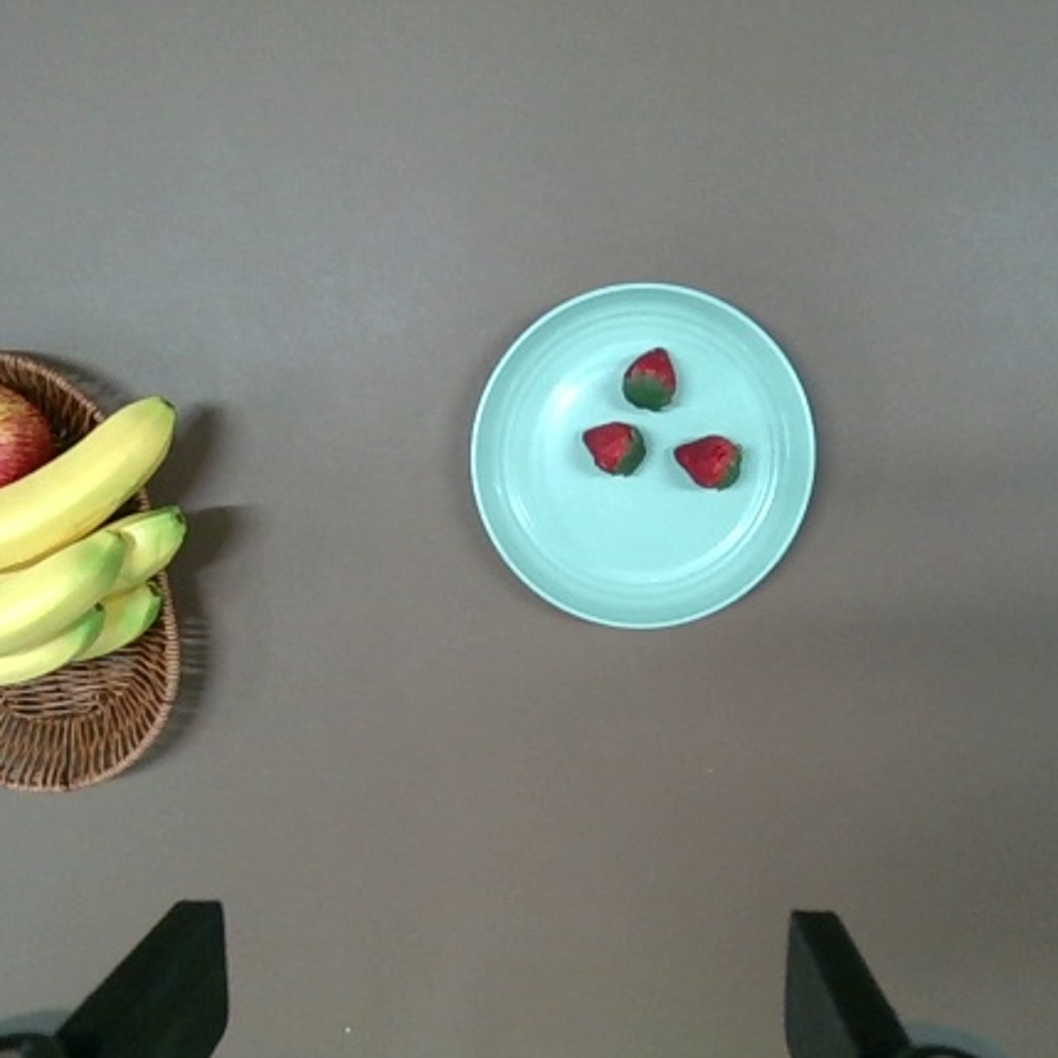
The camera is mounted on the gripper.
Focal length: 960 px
Measure the width of the mint-green plate at 644,548 from the image. [cm] Tell me briefly.
Answer:
I'd put it at 19.9 cm.
How far away from the viewer does the strawberry at 711,457 sit in cm? Tell me briefly.
Answer:
Somewhere near 54.5 cm.
Could you tell me how far apart the strawberry at 711,457 and the mint-green plate at 644,548 really are in cm? Tell me briefly.
Answer:
That's roughly 7.2 cm.
